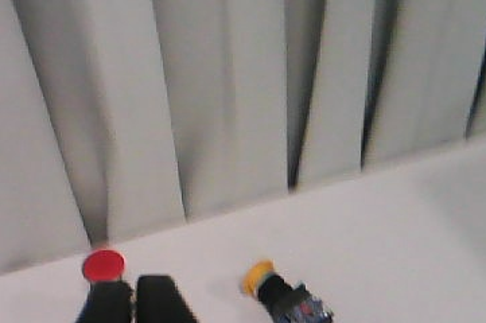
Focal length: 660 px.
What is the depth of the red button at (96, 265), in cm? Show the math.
Real span ≈ 3.6 cm
Edge pixels: (82, 265), (124, 265)
Span in pixels = 124 - 82 = 42 px
Distance = focal length · real span / span in pixels = 660 · 3.6 / 42 = 56.6 cm
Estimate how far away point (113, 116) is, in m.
0.58
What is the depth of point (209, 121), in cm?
63.6
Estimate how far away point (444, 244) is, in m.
0.63
